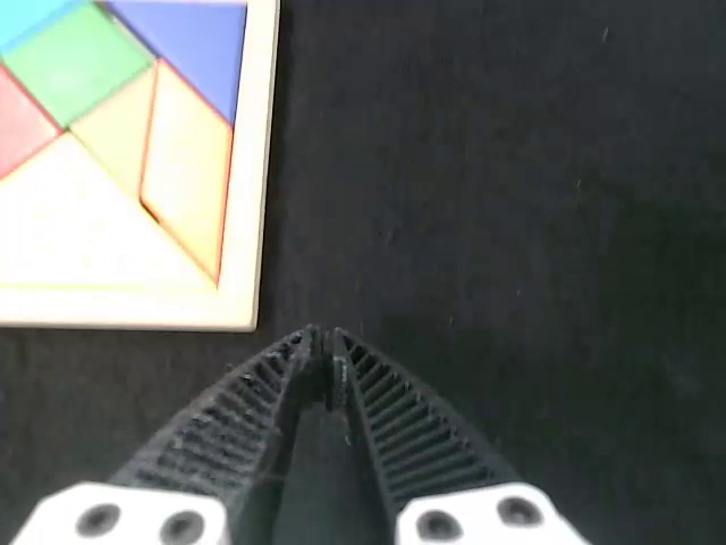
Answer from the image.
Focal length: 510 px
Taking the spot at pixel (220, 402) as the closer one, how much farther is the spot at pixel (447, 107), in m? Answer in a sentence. The extra depth of the spot at pixel (447, 107) over the spot at pixel (220, 402) is 0.069 m.
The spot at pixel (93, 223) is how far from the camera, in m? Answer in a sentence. Along the camera's viewing axis, the spot at pixel (93, 223) is 0.150 m out.
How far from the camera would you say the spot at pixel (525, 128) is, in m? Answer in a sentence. Looking through the camera, the spot at pixel (525, 128) is about 0.167 m away.
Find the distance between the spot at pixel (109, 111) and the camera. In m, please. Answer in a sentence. In camera coordinates, the spot at pixel (109, 111) has a depth of 0.159 m.
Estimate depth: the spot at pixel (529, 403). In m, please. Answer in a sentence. The photo places the spot at pixel (529, 403) at a depth of 0.148 m.
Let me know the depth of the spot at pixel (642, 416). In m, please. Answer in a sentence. The z-distance from the camera to the spot at pixel (642, 416) is 0.148 m.
